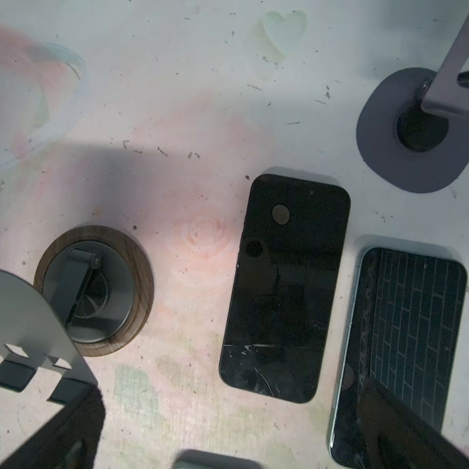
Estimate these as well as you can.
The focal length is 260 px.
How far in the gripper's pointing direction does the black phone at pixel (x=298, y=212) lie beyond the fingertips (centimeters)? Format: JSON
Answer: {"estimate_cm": 12.0}
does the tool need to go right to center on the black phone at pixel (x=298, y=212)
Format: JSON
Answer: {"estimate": true}
